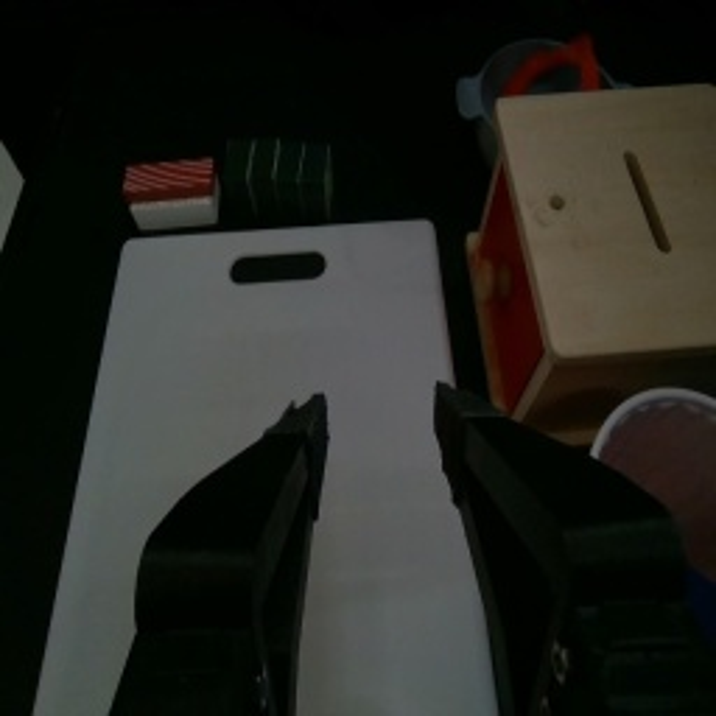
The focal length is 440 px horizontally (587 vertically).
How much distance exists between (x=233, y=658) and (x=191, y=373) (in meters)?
0.252

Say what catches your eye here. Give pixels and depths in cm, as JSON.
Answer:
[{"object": "board", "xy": [199, 432], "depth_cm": 28.5}]

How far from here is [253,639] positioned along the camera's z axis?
0.231 ft

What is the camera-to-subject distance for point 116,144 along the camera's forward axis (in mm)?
390

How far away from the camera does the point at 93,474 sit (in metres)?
0.276

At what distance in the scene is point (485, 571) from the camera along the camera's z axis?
0.109 metres

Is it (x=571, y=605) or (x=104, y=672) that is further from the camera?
(x=104, y=672)

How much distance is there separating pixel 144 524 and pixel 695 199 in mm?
332

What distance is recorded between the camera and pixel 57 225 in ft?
1.163

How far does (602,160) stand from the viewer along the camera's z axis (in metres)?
0.229

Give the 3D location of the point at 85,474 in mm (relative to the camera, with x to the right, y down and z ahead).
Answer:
(-172, 55, 276)

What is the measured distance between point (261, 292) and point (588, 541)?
0.279 meters

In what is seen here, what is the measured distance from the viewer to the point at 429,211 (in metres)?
0.350

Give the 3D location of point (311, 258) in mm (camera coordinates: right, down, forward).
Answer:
(-33, -57, 332)

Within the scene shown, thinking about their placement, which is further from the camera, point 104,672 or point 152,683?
point 104,672

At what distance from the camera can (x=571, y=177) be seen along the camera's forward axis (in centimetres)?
22.5

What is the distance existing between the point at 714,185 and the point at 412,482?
0.652ft

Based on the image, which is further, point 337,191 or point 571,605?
point 337,191
